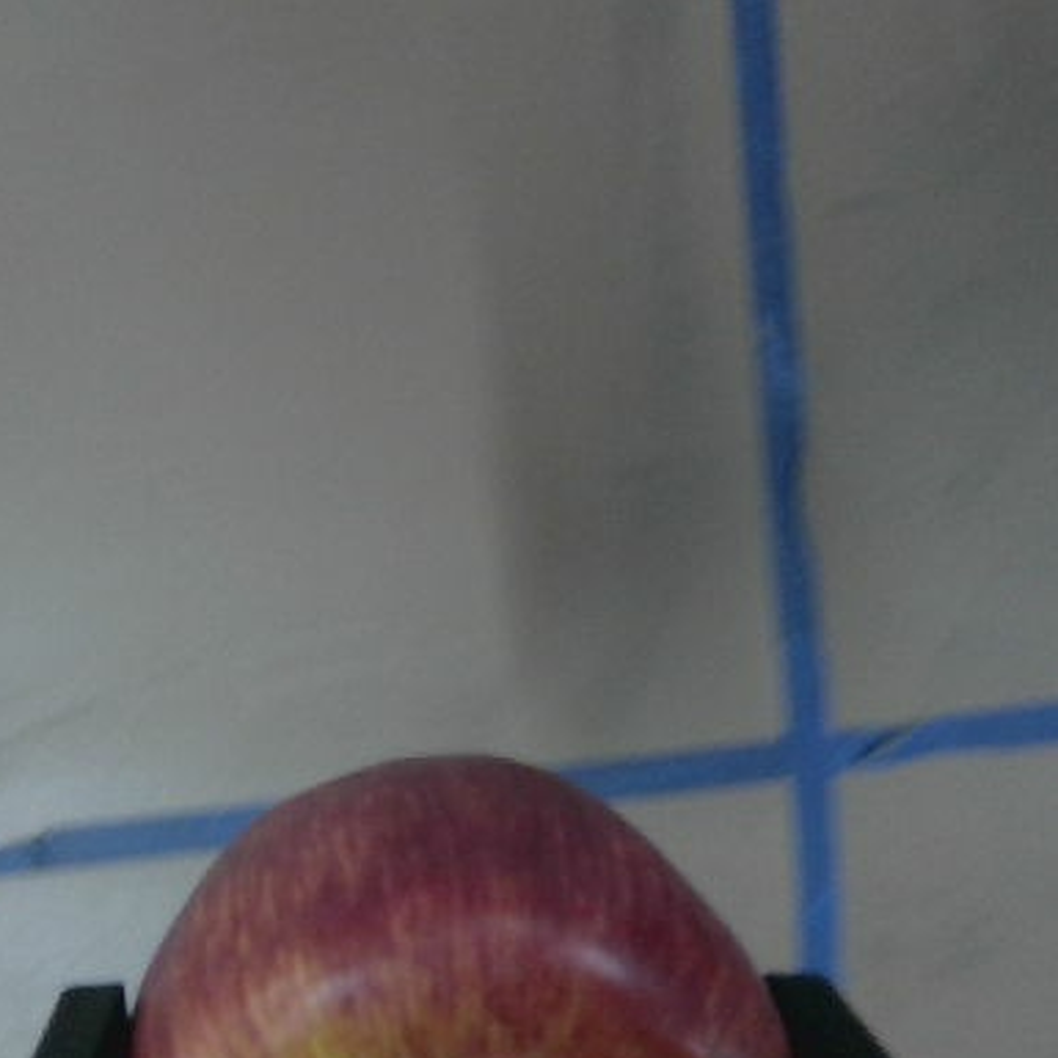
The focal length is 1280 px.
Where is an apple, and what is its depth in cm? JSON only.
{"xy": [439, 1007], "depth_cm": 12.5}
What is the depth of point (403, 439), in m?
0.287
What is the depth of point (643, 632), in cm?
29.1
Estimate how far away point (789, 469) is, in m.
0.287
